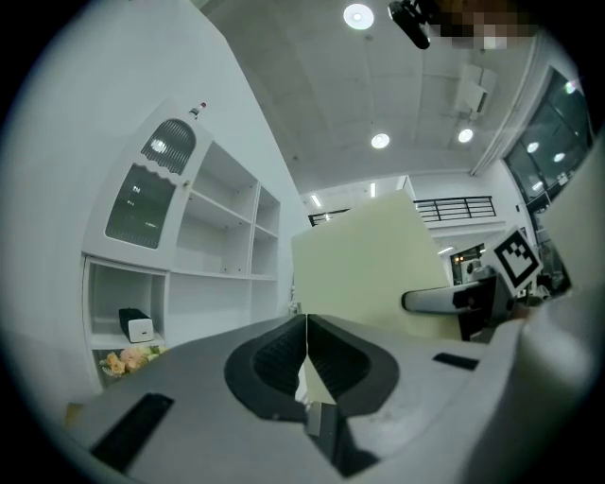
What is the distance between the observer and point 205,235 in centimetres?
75.8

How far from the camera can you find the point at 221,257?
852 millimetres

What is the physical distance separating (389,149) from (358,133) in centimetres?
124.3

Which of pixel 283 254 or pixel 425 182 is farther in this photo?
pixel 425 182

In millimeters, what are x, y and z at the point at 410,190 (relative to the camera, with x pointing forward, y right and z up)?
(4534, 4016, 1971)

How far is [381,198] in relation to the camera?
0.22 m

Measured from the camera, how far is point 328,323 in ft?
0.30

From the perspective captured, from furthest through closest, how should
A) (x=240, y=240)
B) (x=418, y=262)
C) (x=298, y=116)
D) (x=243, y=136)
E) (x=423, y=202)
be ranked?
(x=423, y=202)
(x=298, y=116)
(x=243, y=136)
(x=240, y=240)
(x=418, y=262)

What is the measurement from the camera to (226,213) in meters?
0.67

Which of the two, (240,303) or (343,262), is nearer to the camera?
(343,262)

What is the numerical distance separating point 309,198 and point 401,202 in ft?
19.15

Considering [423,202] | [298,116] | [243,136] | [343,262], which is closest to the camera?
[343,262]

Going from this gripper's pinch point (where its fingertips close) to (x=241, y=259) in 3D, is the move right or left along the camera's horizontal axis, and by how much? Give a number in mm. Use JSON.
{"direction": "left", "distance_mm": 376}

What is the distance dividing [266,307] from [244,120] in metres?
1.74

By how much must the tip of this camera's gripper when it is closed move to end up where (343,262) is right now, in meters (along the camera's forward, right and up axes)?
(0.111, 0.053, 0.021)

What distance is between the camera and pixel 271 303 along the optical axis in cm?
98.4

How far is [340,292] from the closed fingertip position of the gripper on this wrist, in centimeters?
10.7

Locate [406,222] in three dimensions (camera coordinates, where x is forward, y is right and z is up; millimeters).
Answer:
(191, 154, 30)

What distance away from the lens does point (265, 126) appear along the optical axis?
148.9 cm

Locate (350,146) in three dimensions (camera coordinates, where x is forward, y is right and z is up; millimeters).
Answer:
(3870, 1406, 2984)

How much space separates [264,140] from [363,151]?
383.1cm

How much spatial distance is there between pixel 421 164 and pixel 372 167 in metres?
1.78

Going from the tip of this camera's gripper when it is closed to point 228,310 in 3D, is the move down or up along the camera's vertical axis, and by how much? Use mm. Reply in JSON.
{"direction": "down", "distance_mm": 410}

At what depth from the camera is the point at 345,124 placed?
10.667 ft

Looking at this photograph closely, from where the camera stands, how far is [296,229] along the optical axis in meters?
2.08

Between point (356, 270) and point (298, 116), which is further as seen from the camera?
point (298, 116)

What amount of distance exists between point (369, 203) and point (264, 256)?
964 millimetres
